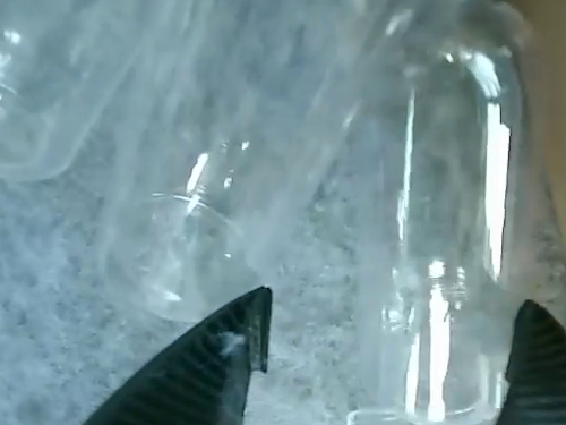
Point (x=256, y=400) sits 167mm from the camera.
Between point (x=452, y=302) and point (x=161, y=407), the one closer to the camera is point (x=161, y=407).
Of point (x=1, y=298) and point (x=136, y=153), the shallower in depth is point (x=136, y=153).
From the lens, point (x=490, y=405) is about 162mm away.
Looking through the camera, point (x=380, y=338) is about 155mm away.
The straight-line distance between point (x=1, y=298) and point (x=256, y=400) is 83mm.
